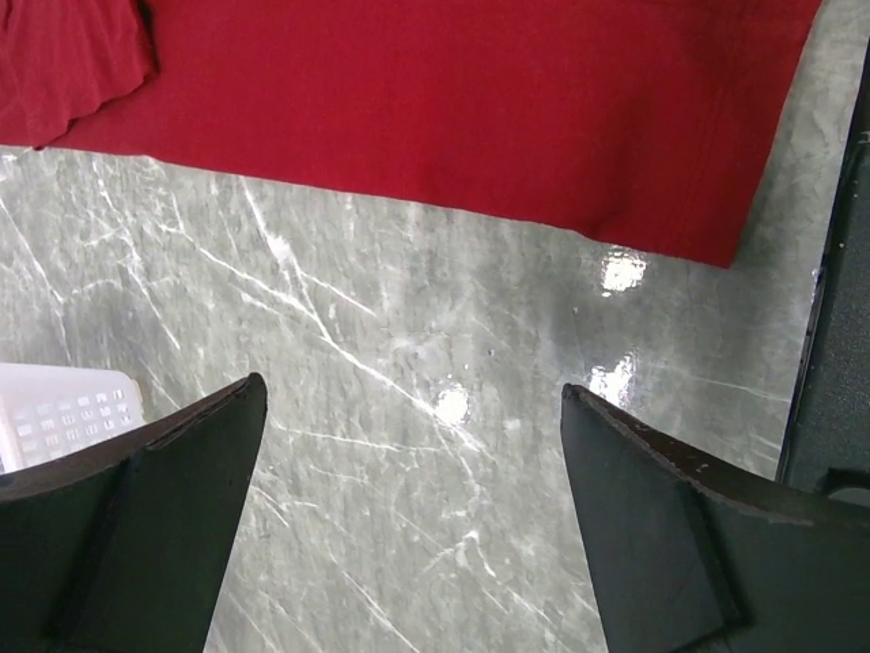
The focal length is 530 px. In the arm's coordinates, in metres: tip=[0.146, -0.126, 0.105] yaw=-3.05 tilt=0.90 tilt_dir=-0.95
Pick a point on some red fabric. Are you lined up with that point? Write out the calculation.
Red fabric: pixel (615, 121)
Where the gripper would land if it went straight down: (543, 344)
Offset right in the image ≈ 0.027 m
Offset up in the image ≈ 0.089 m
Image right, in the arm's axes = (cos(yaw), sin(yaw)) = (cos(-3.05), sin(-3.05)) = (-0.996, -0.091)
Image up, in the arm's axes = (-sin(yaw), cos(yaw)) = (0.091, -0.996)
Move = offset right · image right + offset up · image up = 0.027 · (-0.996, -0.091) + 0.089 · (0.091, -0.996) = (-0.019, -0.091) m
Goal = tip + move = (0.146, -0.126) + (-0.019, -0.091) = (0.127, -0.217) m
Distance to move = √((-0.019)² + (-0.091)²) = 0.093 m
Lined up (within 0.02 m)? 0.093 ≥ 0.02, so no
